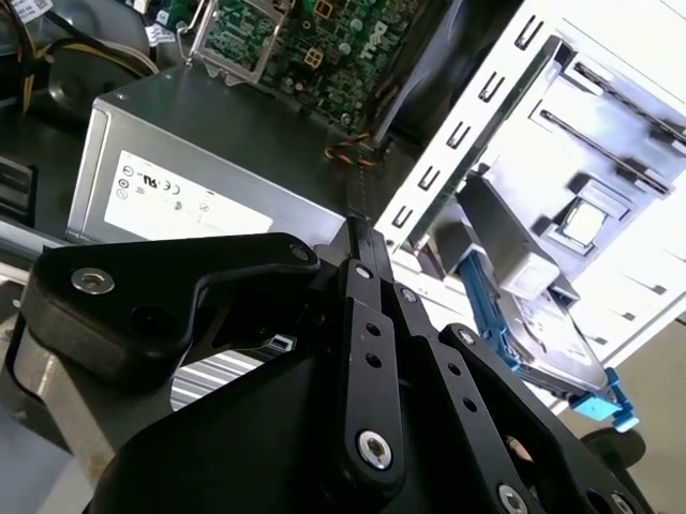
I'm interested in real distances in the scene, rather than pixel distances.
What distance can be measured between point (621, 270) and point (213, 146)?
407 millimetres

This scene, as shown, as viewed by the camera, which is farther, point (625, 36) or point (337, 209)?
point (625, 36)

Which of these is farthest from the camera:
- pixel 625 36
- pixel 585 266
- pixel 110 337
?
pixel 585 266

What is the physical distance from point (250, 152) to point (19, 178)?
0.376 ft

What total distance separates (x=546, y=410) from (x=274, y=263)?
0.234 feet

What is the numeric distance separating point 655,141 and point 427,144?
27.3 centimetres

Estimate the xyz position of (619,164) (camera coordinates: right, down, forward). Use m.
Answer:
(0.229, -0.076, 0.347)

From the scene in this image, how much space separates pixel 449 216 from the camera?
38.3 centimetres

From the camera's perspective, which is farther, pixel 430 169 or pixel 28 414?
pixel 430 169

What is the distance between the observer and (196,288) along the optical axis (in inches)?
3.20

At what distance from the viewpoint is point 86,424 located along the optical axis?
0.06 metres

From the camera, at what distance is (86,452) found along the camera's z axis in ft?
0.20

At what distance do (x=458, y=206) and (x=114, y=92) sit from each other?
27.9cm

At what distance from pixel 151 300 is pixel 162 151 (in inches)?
5.84

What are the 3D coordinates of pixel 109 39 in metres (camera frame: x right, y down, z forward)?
(-0.171, -0.160, 0.310)

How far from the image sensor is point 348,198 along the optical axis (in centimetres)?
23.8

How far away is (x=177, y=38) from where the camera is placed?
0.28m

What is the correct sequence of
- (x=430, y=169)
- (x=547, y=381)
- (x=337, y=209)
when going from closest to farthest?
(x=430, y=169) → (x=337, y=209) → (x=547, y=381)

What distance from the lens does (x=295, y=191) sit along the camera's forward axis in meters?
0.21

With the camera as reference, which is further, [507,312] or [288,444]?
[507,312]

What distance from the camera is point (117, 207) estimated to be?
0.21 meters

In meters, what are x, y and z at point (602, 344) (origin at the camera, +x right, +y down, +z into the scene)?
(0.293, 0.099, 0.472)

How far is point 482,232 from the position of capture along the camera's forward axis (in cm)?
31.3
